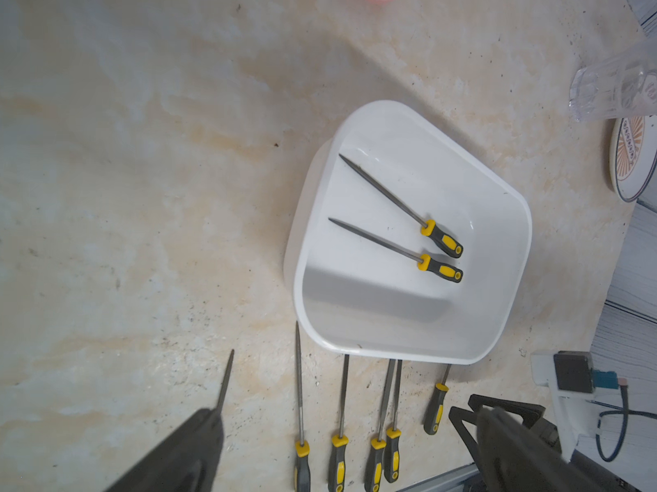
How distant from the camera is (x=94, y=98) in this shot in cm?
16.5

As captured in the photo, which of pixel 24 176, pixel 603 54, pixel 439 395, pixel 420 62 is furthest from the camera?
pixel 603 54

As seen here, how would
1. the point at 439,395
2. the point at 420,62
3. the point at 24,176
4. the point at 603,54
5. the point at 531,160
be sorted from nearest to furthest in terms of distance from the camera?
the point at 24,176
the point at 420,62
the point at 439,395
the point at 531,160
the point at 603,54

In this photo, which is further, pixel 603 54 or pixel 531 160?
pixel 603 54

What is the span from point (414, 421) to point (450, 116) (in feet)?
1.115

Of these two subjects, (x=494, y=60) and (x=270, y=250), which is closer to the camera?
(x=270, y=250)

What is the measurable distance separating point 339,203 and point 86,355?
20.3 cm

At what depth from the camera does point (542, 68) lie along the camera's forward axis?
343 millimetres

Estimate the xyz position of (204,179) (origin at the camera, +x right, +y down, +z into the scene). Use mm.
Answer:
(-85, -43, 196)

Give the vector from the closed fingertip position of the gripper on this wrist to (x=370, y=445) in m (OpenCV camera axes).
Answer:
(0.046, 0.164, 0.217)

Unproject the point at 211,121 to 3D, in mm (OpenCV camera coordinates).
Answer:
(-78, -78, 192)

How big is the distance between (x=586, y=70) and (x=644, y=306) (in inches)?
21.05

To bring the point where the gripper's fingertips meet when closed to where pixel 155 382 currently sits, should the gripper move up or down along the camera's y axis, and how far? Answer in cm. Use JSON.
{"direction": "down", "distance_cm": 3.9}

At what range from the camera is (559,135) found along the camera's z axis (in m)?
0.384

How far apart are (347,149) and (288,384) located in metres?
0.203

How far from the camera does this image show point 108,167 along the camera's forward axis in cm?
17.2

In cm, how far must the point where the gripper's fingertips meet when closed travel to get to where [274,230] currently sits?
15.2

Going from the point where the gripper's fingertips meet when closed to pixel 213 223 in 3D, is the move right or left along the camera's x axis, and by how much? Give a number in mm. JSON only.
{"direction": "left", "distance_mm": 86}

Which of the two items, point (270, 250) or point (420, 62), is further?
point (420, 62)

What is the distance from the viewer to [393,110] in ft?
0.576

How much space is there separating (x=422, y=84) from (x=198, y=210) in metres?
0.228

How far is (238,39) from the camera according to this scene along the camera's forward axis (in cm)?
19.2

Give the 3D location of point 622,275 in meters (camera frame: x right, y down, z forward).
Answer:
(0.638, 0.059, 0.567)

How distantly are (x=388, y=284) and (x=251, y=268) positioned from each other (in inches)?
5.46

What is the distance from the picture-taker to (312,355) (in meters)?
0.257

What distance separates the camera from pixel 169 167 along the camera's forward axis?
0.609ft

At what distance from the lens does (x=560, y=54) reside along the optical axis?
356 mm
